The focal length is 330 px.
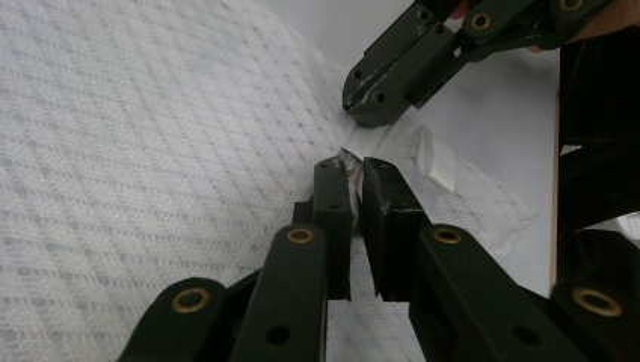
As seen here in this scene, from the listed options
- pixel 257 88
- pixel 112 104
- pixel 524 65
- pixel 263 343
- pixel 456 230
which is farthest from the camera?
pixel 524 65

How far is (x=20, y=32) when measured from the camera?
92mm

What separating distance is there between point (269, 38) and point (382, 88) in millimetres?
51

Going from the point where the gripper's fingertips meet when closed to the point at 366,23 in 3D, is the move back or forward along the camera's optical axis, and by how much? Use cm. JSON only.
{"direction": "forward", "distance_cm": 4.1}

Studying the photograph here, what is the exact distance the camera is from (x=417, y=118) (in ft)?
0.476

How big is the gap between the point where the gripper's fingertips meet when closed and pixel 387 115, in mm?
28

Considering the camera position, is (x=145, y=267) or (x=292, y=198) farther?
(x=292, y=198)

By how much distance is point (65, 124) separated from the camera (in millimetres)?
89

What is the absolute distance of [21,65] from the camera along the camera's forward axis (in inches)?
3.52

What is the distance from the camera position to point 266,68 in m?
0.121

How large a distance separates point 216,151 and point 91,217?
3.8 cm

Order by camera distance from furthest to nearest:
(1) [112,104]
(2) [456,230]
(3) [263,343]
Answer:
(1) [112,104], (2) [456,230], (3) [263,343]

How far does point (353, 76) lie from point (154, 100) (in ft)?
0.215

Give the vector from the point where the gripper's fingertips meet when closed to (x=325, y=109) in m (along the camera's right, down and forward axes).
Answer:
(-0.008, -0.029, 0.013)

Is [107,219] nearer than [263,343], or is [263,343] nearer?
[263,343]

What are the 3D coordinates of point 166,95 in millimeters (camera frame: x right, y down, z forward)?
(-48, -27, 103)

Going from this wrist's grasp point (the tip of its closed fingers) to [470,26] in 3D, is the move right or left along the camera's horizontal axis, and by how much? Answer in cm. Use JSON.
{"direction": "right", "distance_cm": 3.6}

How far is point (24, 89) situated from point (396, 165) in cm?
11.9

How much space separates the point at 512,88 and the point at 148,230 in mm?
194

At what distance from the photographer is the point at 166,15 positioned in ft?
0.369

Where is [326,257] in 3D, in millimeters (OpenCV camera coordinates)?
(1, 15, 64)

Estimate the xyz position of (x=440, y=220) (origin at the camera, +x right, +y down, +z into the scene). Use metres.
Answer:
(0.047, 0.015, 0.128)

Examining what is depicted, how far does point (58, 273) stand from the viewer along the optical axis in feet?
0.253

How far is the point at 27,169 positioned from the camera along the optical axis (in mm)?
82

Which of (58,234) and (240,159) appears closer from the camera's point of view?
(58,234)

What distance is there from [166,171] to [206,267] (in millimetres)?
30

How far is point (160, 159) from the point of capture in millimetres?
96
